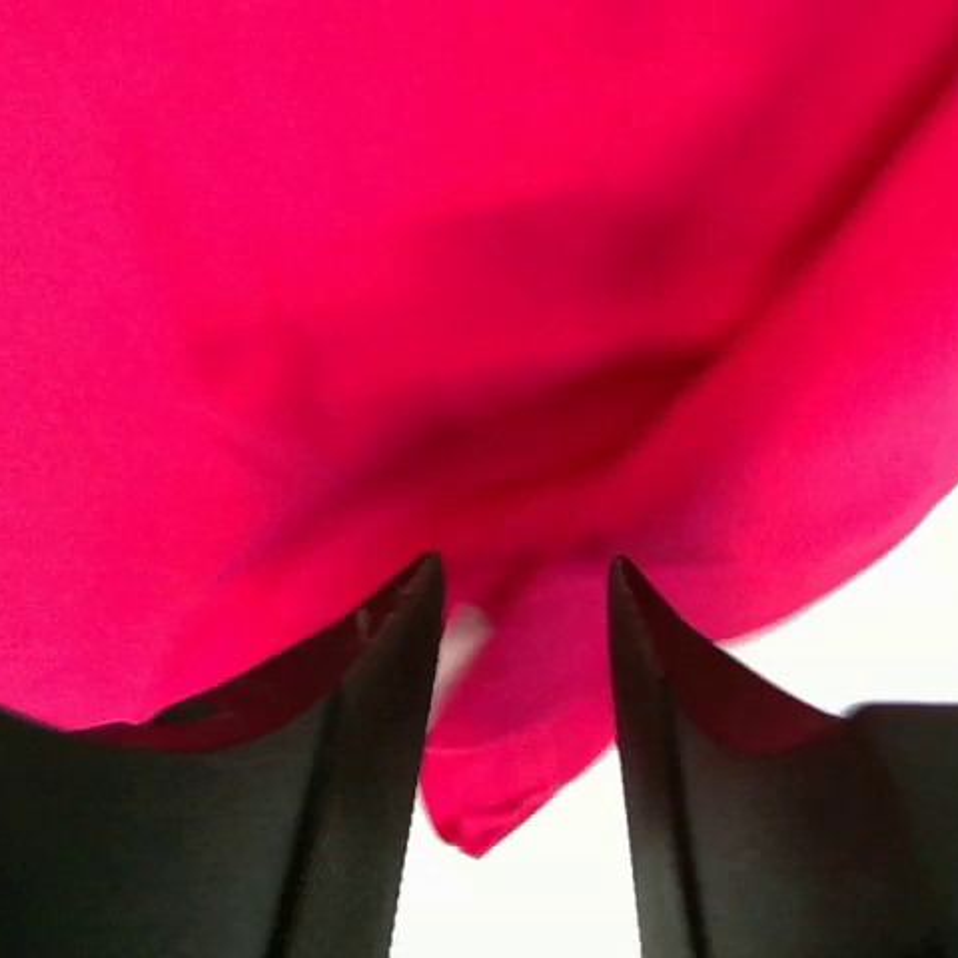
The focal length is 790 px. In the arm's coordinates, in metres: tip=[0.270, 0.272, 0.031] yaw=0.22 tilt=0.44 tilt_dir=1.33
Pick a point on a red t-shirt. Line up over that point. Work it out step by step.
Red t-shirt: pixel (398, 260)
Spot straight below the gripper: (511, 532)
Offset right in the image ~ -0.018 m
Offset up in the image ~ 0.055 m
Image right, in the arm's axes = (cos(yaw), sin(yaw)) = (cos(0.22), sin(0.22)) = (0.976, 0.218)
Image up, in the arm's axes = (-sin(yaw), cos(yaw)) = (-0.218, 0.976)
Move = offset right * image right + offset up * image up = -0.018 * (0.976, 0.218) + 0.055 * (-0.218, 0.976) = (-0.030, 0.050) m
New position = tip + move = (0.270, 0.272) + (-0.030, 0.050) = (0.240, 0.322) m
Distance to move = sqrt((-0.030)**2 + 0.050**2) = 0.058 m
Lined up before moving (within 0.02 m)? 0.058 >= 0.02, so no
